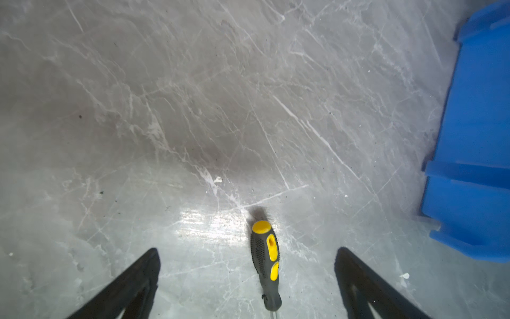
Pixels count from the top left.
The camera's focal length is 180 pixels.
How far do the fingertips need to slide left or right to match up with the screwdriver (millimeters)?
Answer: Should be 14 millimetres right.
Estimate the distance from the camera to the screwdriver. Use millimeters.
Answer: Depth: 157 millimetres.
